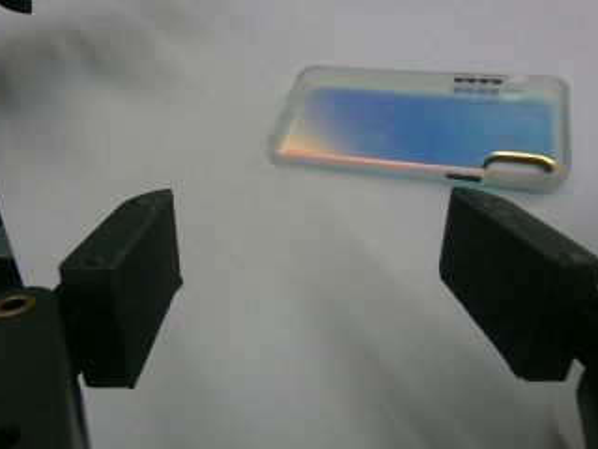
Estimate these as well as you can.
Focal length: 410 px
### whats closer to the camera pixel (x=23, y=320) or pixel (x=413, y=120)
pixel (x=23, y=320)

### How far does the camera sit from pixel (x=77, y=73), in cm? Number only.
32.7

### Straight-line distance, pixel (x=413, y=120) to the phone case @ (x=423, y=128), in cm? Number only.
0.8

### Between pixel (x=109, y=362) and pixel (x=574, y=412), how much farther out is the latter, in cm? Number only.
6.3

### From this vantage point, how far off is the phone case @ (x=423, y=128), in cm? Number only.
22.2

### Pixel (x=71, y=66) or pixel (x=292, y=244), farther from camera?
pixel (x=71, y=66)

